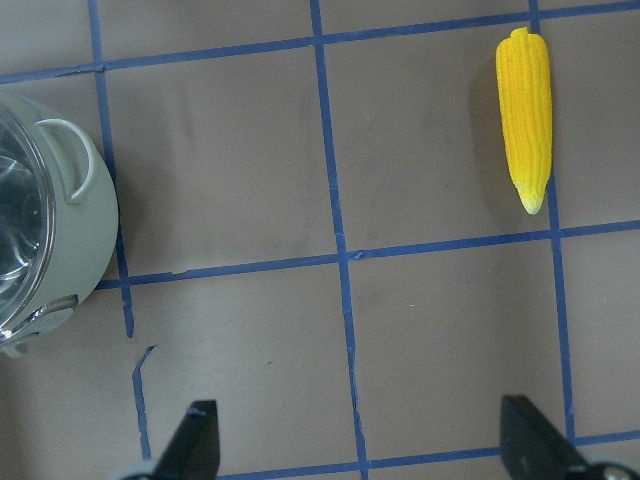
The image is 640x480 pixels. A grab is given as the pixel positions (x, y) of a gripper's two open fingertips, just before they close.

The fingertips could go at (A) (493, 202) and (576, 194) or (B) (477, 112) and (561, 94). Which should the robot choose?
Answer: B

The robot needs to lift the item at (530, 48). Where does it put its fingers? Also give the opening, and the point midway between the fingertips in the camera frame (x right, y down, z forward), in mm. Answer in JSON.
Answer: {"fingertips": [[481, 130], [560, 110]], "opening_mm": 86, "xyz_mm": [210, -128, 488]}

